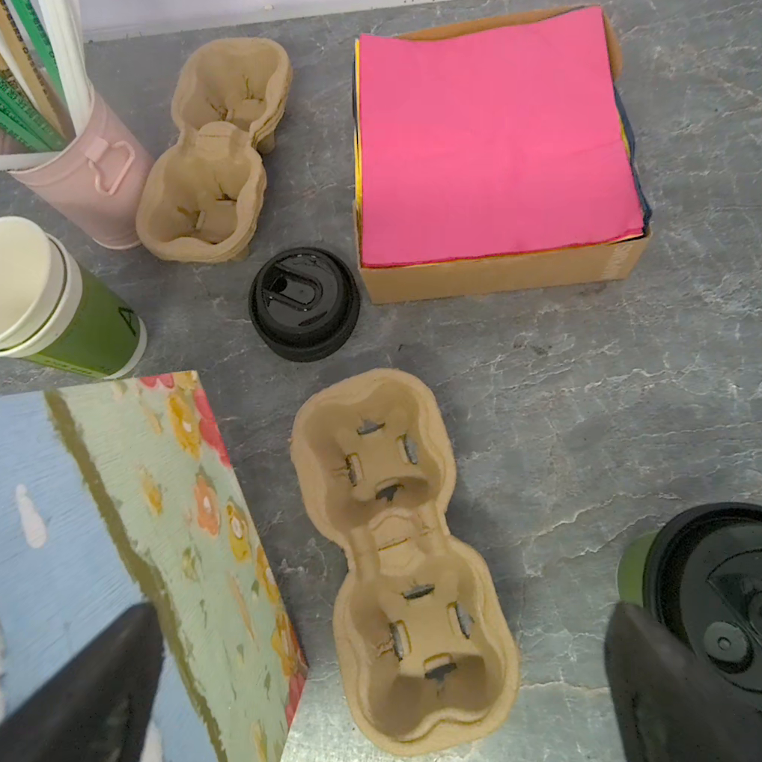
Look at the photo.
### To get the two-cup pulp carrier @ column 402, row 559 onto the pink straw holder @ column 75, row 170, is the required image direction down or up?
up

### Along the camera's depth axis, is the two-cup pulp carrier @ column 402, row 559 farther or closer than the takeout coffee @ column 745, row 614?
farther

### Which horizontal way, in image terms, does the takeout coffee @ column 745, row 614 need to be moved to align with the gripper?
left

### Does the pink straw holder @ column 75, row 170 have to shift right or left so it's in the horizontal middle of the photo?
right

### Does the two-cup pulp carrier @ column 402, row 559 have to shift right to be in line with the gripper, which stays put? Yes or no?
no

### Which way in the image, up or down, should the robot move the pink straw holder @ column 75, row 170 to put it at the takeout coffee @ column 745, row 614?
down

### Depth from the camera, the pink straw holder @ column 75, row 170 as reference: is the takeout coffee @ column 745, row 614 closer or farther?
closer

